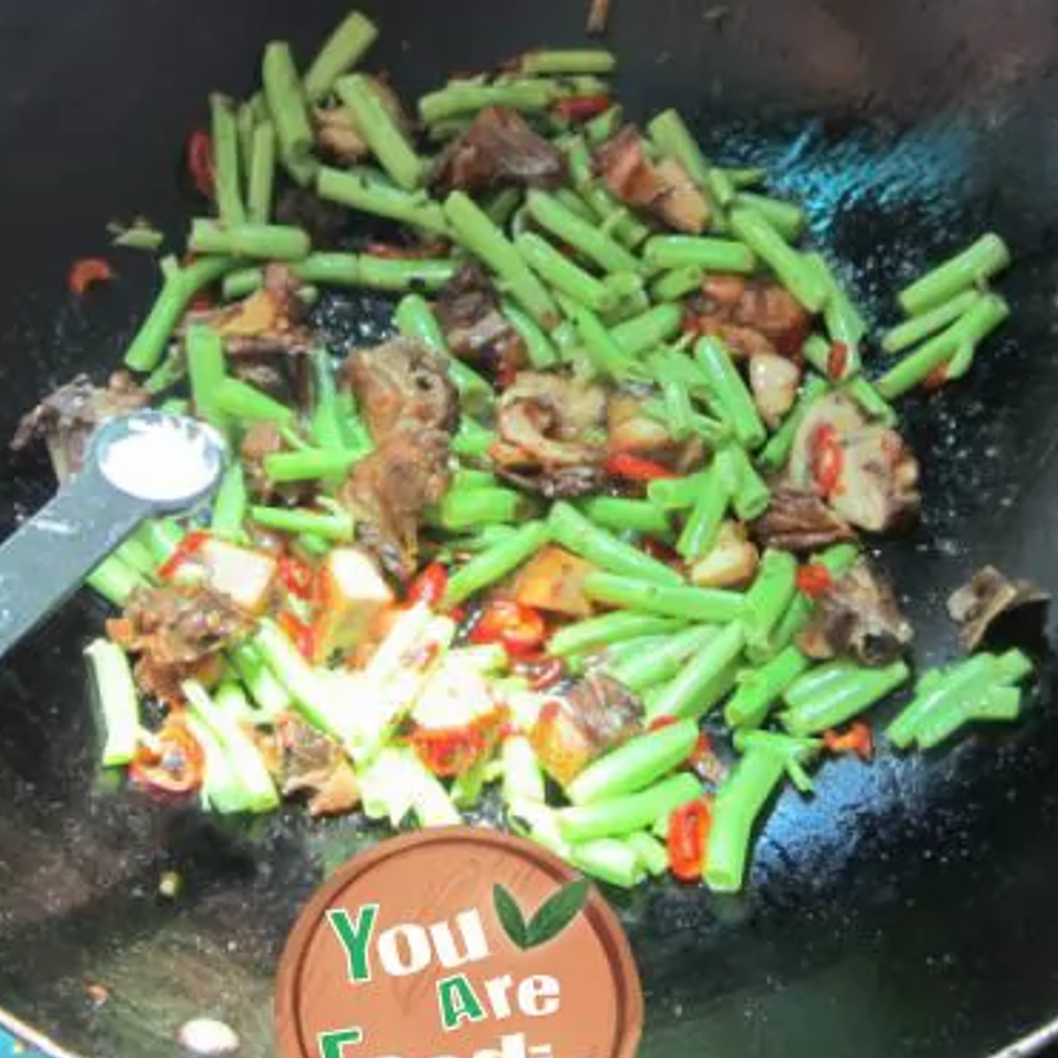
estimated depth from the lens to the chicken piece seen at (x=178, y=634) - 52.4 cm.
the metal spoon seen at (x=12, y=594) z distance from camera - 45.2 cm.
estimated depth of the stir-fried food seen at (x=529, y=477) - 56.2 cm.
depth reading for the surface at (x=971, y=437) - 57.4 cm.
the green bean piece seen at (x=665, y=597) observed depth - 54.2 cm.
